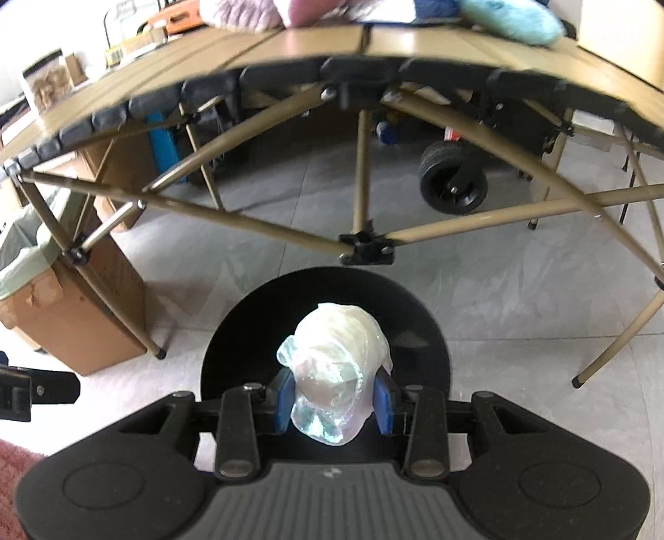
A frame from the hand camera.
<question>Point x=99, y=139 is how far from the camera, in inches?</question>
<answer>14.6 in</answer>
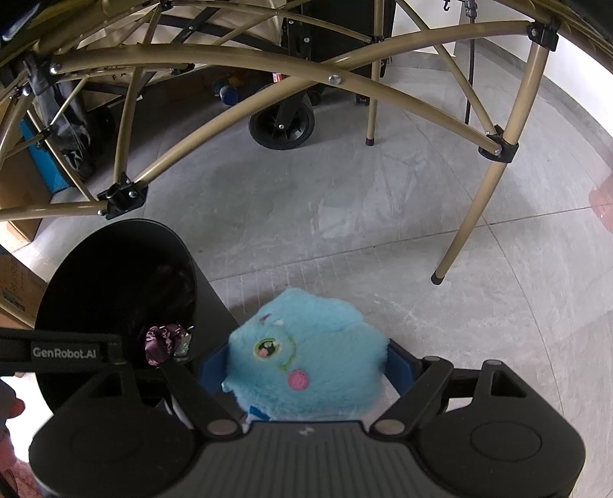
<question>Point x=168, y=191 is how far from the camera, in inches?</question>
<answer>26.2 in</answer>
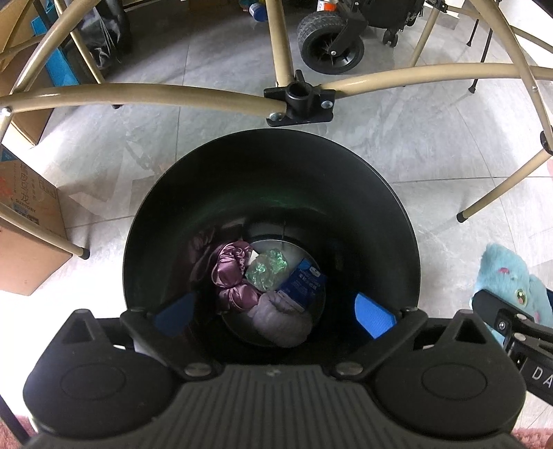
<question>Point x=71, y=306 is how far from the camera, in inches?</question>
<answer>16.0 in</answer>
